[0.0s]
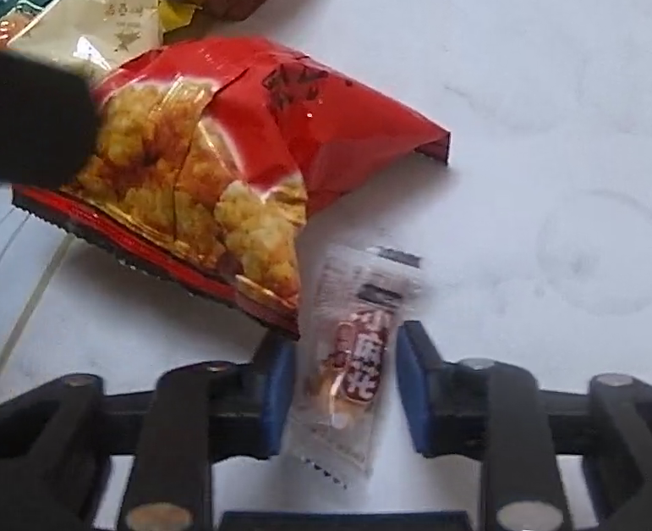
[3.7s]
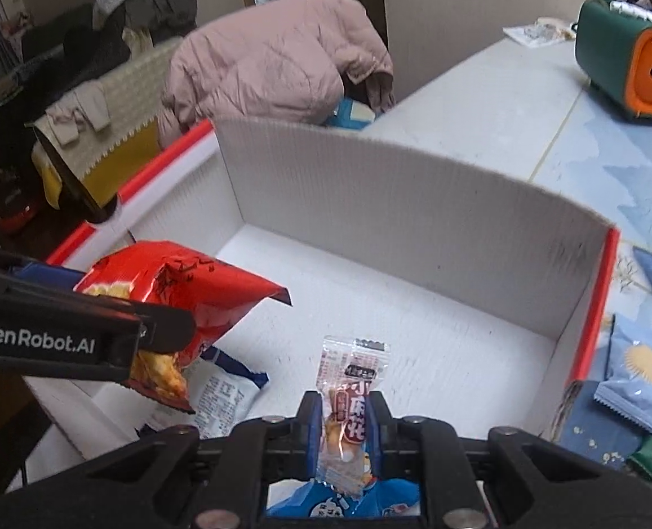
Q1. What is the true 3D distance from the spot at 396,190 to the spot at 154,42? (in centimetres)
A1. About 178.6 cm.

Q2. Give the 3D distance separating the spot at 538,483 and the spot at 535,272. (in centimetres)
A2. About 19.1 cm.

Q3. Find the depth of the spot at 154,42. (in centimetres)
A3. About 154.9 cm.

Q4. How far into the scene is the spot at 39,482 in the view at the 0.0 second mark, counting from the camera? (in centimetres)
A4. About 6.4 cm.

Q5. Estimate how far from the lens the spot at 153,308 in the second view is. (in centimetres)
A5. About 15.0 cm.

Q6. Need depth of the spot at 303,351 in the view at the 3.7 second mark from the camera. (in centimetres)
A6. About 27.8 cm.

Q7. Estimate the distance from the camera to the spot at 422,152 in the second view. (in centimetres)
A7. About 22.5 cm.

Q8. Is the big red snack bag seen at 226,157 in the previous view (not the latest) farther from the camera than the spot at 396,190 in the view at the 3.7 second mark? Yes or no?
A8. No.

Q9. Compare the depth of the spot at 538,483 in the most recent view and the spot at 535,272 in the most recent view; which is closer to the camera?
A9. The spot at 538,483 in the most recent view.

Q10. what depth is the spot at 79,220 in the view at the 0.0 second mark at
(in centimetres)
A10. About 16.6 cm.

